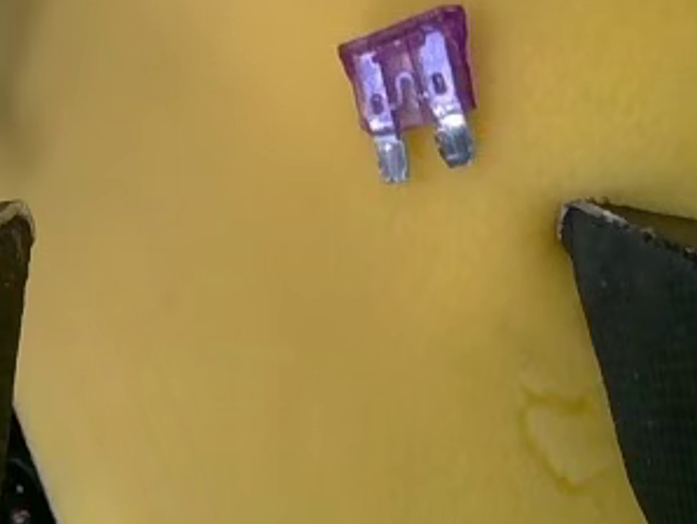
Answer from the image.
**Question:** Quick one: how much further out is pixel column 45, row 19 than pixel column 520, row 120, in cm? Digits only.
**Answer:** 9.4

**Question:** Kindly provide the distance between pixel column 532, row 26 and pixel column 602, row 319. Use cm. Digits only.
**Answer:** 3.2

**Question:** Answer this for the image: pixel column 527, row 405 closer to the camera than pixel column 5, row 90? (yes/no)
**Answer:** Yes

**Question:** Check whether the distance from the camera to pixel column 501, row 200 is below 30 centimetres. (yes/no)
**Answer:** Yes

